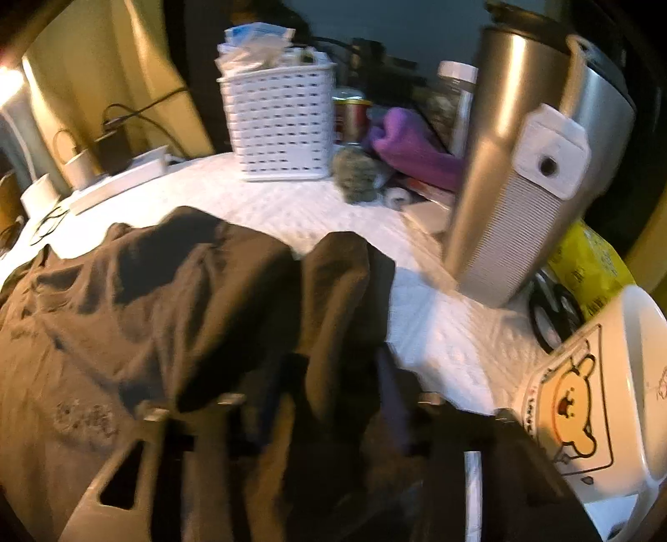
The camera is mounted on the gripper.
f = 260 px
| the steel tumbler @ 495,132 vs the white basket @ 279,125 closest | The steel tumbler. |
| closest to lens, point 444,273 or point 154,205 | Point 444,273. |
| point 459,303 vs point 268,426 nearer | Point 268,426. |
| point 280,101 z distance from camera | 7.0 in. |
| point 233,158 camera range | 11.4 in. |
